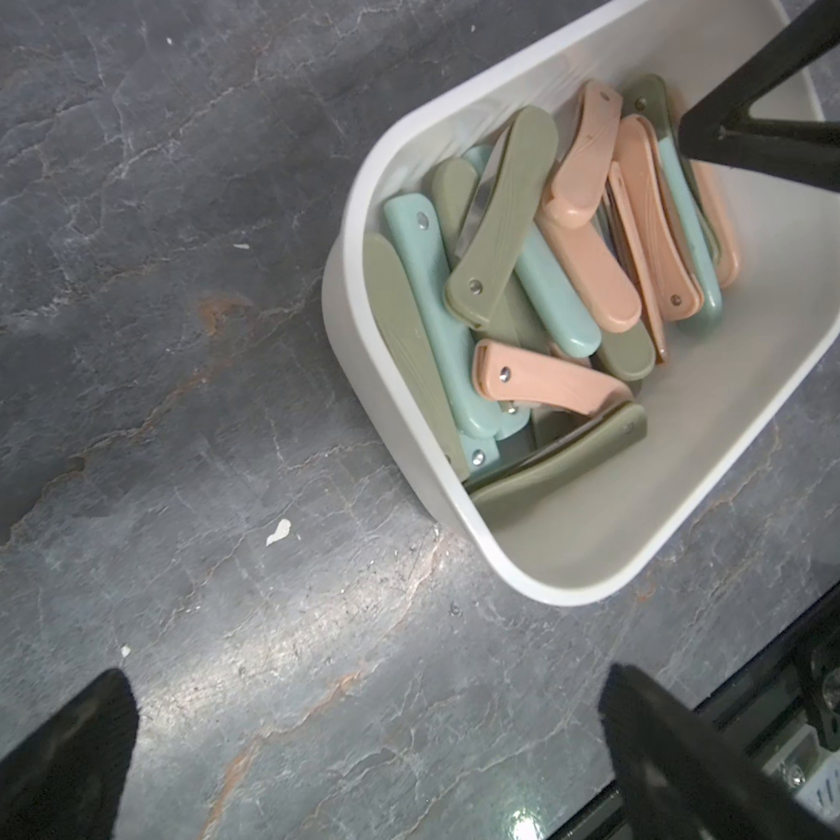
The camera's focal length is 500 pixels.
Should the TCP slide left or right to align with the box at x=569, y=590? Right.
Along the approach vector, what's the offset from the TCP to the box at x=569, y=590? 60mm.
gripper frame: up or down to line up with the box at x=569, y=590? Down.
